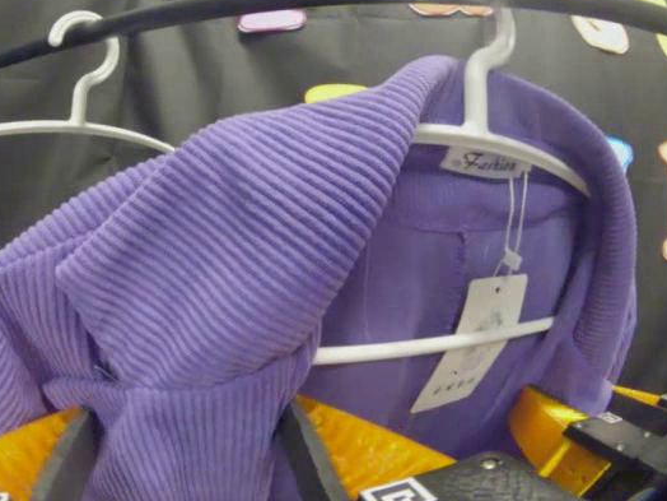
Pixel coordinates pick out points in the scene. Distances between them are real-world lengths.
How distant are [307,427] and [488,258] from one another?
0.142 metres

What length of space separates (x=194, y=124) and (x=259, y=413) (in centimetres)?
94.1

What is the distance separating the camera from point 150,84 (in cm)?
89.2

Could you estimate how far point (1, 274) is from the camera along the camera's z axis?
8.9 centimetres

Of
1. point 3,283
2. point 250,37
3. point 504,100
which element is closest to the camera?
point 3,283

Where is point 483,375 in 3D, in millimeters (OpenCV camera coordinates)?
(105, 91, 244)

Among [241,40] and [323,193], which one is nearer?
[323,193]

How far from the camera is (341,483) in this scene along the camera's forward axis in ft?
0.270

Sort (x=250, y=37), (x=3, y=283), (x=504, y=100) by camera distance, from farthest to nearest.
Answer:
(x=250, y=37), (x=504, y=100), (x=3, y=283)

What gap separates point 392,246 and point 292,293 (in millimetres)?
101

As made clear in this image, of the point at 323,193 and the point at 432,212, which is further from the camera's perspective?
the point at 432,212

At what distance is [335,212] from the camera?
0.101 m

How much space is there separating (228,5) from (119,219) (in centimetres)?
16.8

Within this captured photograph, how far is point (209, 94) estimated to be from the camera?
908 mm

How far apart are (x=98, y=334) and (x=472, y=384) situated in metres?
0.228

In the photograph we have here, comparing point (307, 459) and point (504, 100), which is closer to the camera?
point (307, 459)

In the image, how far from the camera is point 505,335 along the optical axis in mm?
224

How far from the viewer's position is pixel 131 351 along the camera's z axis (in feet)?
0.330

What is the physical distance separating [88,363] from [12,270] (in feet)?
0.135

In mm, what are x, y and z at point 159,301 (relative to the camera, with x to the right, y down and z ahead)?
(-45, 16, 100)

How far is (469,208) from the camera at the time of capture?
0.642 feet

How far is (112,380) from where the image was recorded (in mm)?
107

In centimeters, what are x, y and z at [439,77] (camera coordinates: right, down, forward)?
(5.0, -7.6, 15.2)
